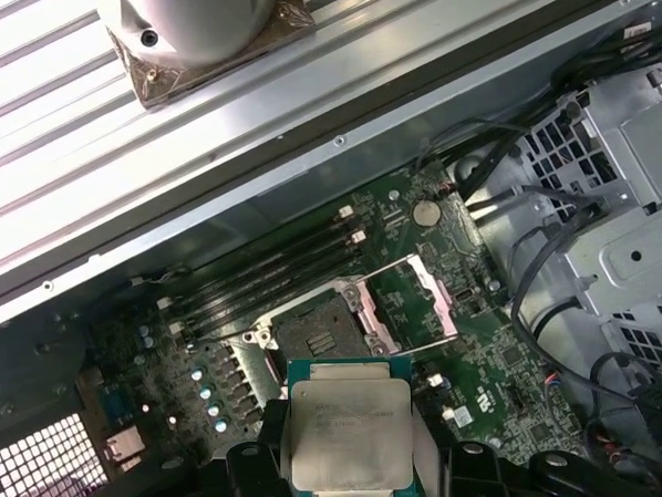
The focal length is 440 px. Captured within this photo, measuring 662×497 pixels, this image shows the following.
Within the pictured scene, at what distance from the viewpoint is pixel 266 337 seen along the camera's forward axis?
322 mm

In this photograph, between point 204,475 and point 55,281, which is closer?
point 204,475

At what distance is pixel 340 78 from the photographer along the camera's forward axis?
36.4 cm

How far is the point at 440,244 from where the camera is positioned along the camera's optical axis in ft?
1.087

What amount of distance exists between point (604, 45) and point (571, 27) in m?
0.089

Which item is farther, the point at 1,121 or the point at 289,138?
the point at 1,121

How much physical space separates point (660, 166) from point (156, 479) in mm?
293

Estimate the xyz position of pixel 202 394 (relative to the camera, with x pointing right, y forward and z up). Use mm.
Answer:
(-93, 316, -106)

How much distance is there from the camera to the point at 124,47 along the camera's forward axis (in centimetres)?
35.8

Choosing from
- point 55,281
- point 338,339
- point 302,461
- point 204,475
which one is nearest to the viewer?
point 204,475

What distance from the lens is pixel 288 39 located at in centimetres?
36.1

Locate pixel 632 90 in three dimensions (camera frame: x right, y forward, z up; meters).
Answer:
(0.176, 0.256, 0.092)

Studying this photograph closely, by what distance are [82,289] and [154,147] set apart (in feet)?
0.527

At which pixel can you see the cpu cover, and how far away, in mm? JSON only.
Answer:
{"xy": [416, 300], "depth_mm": 328}

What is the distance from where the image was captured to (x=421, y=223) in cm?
32.7

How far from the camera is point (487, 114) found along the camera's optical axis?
30.9cm

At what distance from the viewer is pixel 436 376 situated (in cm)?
30.6

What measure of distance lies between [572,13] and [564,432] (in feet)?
0.905
